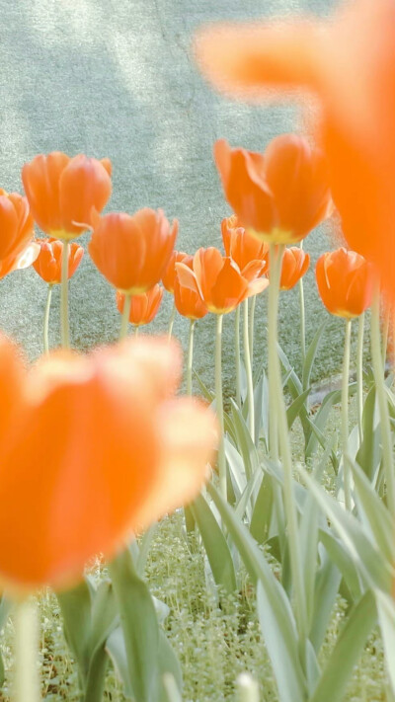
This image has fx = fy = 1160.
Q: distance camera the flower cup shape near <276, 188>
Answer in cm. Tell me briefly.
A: About 68.2 cm.
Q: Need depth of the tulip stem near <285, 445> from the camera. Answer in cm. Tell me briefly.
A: It's roughly 70.6 cm from the lens.
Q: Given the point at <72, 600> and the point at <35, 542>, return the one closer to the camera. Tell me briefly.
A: The point at <35, 542> is the nearer one.
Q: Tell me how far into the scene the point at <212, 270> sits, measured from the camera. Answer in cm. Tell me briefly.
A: Roughly 94.6 cm from the viewpoint.
